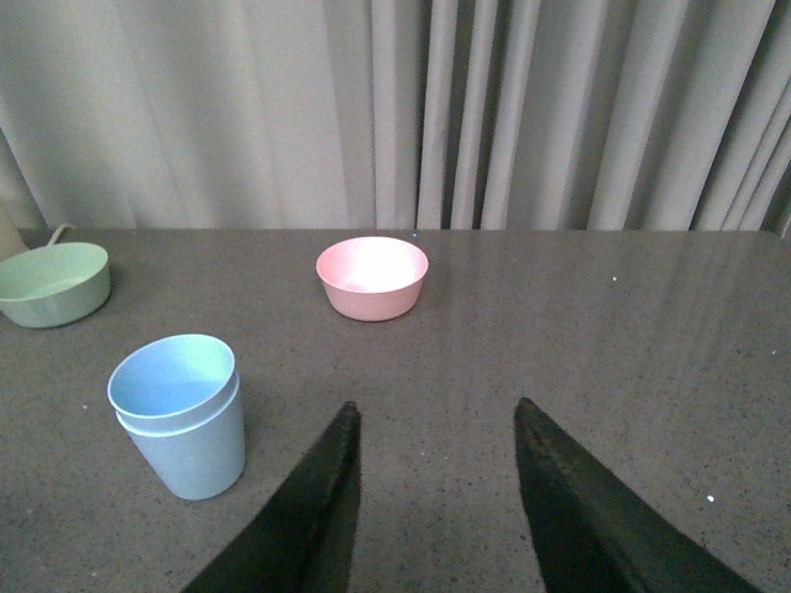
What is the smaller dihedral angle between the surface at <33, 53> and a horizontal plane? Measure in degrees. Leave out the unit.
85
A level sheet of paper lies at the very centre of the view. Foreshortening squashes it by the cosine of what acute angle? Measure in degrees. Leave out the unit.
58
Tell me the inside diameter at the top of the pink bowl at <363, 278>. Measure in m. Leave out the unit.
0.12
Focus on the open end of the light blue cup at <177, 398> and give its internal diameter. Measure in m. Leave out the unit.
0.07
